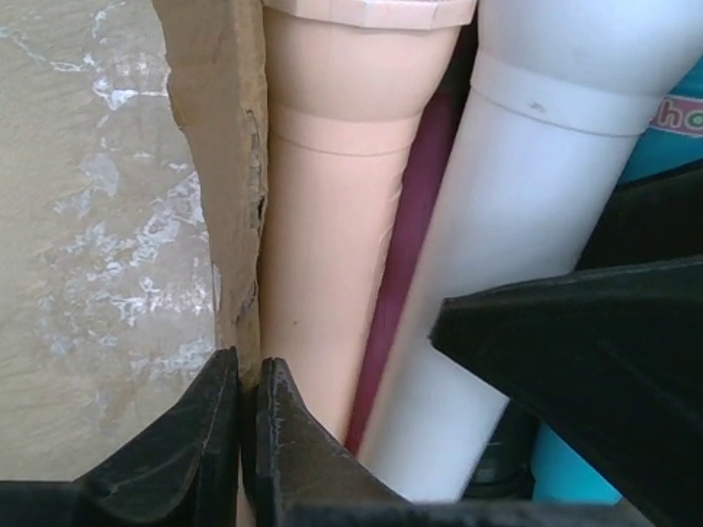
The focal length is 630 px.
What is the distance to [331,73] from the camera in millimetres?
123

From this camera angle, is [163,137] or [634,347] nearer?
[634,347]

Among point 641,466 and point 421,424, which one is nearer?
point 641,466

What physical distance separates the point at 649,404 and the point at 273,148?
0.090m

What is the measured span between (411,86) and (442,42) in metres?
0.010

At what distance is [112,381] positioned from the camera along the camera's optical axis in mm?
301

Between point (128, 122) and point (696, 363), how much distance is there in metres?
0.231

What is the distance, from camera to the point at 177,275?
288 millimetres

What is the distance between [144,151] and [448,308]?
0.179 meters

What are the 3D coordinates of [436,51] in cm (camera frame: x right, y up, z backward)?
(1.6, 4.2, -12.5)

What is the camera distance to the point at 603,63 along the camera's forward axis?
11.4 centimetres

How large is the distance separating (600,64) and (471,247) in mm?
46

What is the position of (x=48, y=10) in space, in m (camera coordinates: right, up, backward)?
(-0.126, 0.105, -0.247)

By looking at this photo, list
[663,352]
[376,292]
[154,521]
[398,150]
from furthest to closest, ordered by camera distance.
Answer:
[376,292]
[398,150]
[663,352]
[154,521]

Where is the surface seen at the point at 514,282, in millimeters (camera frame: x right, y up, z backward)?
(36, -4, -145)

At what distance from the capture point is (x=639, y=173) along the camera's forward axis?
16.1 centimetres

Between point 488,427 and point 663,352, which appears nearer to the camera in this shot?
point 663,352

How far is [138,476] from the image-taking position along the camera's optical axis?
73mm

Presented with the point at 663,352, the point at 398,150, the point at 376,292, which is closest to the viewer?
the point at 663,352

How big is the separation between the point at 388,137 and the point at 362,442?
0.318 feet

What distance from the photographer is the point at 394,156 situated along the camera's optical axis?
5.57 inches

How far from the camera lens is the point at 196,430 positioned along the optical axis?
91 millimetres

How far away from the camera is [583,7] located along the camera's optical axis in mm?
109
